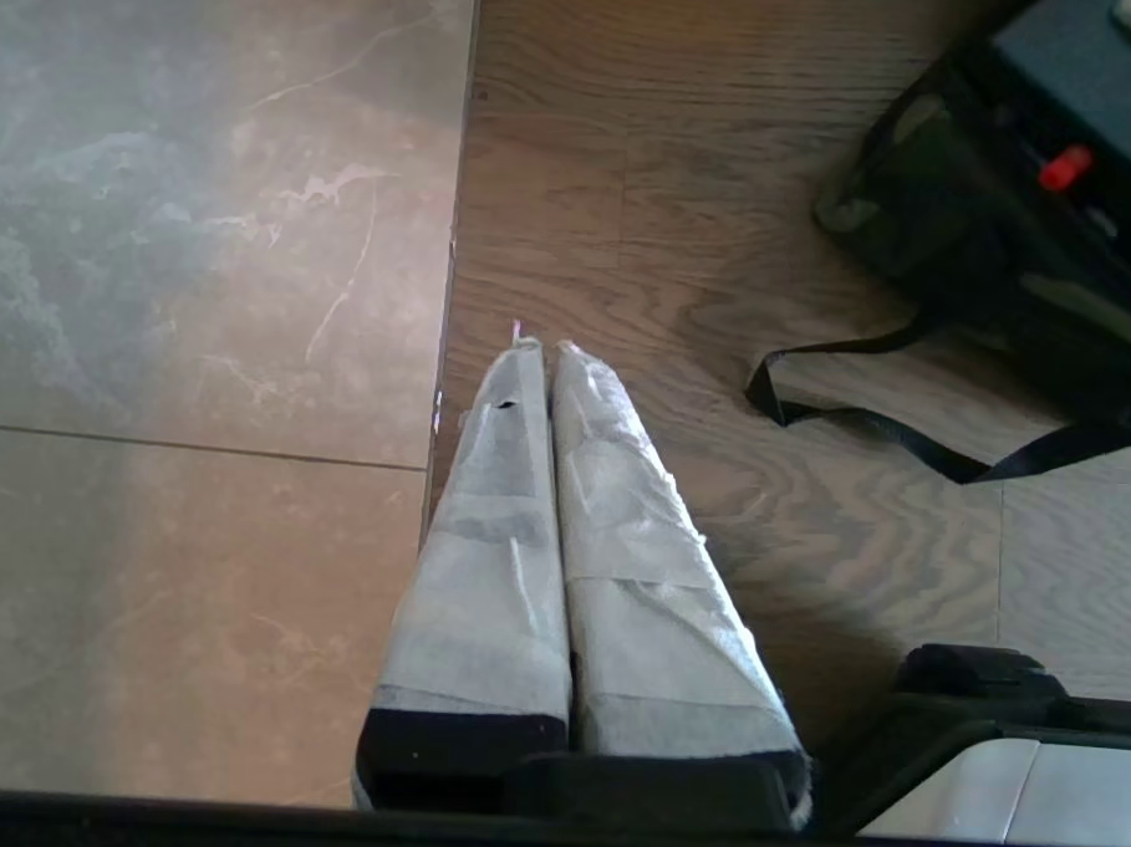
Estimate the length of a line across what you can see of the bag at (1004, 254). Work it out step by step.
True size ≈ 29.6 cm
Edge pixels: (1004, 27), (1004, 478)
Size in the image = 478 - 27 = 451 px
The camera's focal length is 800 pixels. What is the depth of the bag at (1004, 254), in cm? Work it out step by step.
Distance from the camera = focal length × true size / size in the image = 800 × 29.6 / 451 = 52.5 cm
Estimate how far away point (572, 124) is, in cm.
61.8
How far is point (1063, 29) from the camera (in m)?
0.471
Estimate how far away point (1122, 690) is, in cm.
58.3
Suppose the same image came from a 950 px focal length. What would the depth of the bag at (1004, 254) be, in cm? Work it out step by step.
Distance from the camera = focal length × true size / size in the image = 950 × 29.6 / 451 = 62.4 cm
